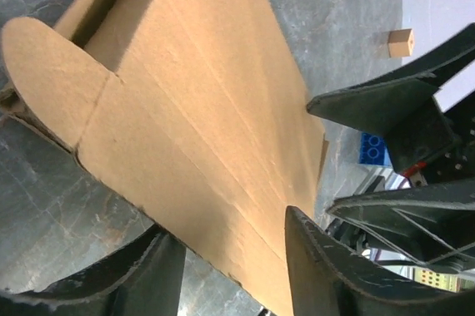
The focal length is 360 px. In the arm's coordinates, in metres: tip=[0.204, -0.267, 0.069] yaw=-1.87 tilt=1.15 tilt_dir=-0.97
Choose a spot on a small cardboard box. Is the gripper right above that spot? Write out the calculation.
Small cardboard box: at (158, 84)
Where the gripper would land: (213, 212)
Error right in the picture ≈ -0.028 m
Error up in the picture ≈ 0.051 m
Picture right, in the arm's axes = (cos(yaw), sin(yaw)) = (cos(-1.87), sin(-1.87)) = (-0.295, -0.956)
Picture up, in the arm's axes = (-sin(yaw), cos(yaw)) = (0.956, -0.295)
Move = error right × picture right + error up × picture up = -0.028 × (-0.295, -0.956) + 0.051 × (0.956, -0.295) = (0.057, 0.012) m
Target = tip + move = (0.204, -0.267) + (0.057, 0.012) = (0.261, -0.255) m
Distance to move = √(0.057² + 0.012²) = 0.058 m
Lined up (within 0.02 m)? 0.058 ≥ 0.02, so no
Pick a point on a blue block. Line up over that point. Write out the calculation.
Blue block: at (374, 152)
Where the gripper would land: (213, 212)
Error right in the picture ≈ 0.371 m
Error up in the picture ≈ 0.011 m
Picture right, in the arm's axes = (cos(yaw), sin(yaw)) = (cos(-1.87), sin(-1.87)) = (-0.295, -0.956)
Picture up, in the arm's axes = (-sin(yaw), cos(yaw)) = (0.956, -0.295)
Move = error right × picture right + error up × picture up = 0.371 × (-0.295, -0.956) + 0.011 × (0.956, -0.295) = (-0.099, -0.358) m
Target = tip + move = (0.204, -0.267) + (-0.099, -0.358) = (0.105, -0.625) m
Distance to move = √((-0.099)² + (-0.358)²) = 0.371 m
Lined up before the move (within 0.02 m)? 0.371 ≥ 0.02, so no
